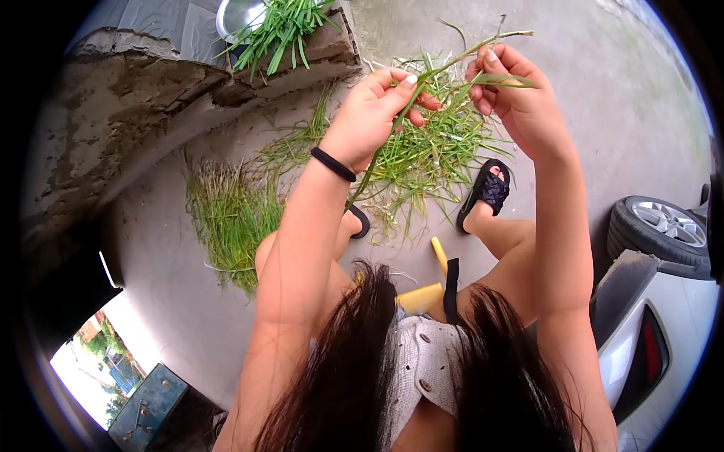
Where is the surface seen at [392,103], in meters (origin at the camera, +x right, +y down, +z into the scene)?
(0.018, -0.108, 0.185)

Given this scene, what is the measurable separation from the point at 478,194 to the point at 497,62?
1.691 feet

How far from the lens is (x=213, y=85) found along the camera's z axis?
1.528ft

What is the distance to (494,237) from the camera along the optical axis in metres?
0.43

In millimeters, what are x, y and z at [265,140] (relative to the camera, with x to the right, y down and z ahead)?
(-367, -292, 696)

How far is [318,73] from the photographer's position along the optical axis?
515 mm

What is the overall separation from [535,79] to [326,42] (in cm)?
48.5

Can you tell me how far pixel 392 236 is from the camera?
0.76m

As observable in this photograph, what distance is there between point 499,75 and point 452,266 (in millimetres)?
472

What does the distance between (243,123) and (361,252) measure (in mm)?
646

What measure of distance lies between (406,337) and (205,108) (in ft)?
2.42

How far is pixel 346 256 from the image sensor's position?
79.5cm

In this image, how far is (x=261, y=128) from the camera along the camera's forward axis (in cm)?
68.7

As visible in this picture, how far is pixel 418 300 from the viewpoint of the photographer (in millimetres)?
533

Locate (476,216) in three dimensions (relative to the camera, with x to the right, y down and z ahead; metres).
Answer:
(0.286, -0.025, 0.594)

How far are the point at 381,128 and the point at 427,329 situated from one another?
0.27m

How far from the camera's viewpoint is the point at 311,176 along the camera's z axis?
19.3 cm

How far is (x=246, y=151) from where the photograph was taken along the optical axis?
28.39 inches
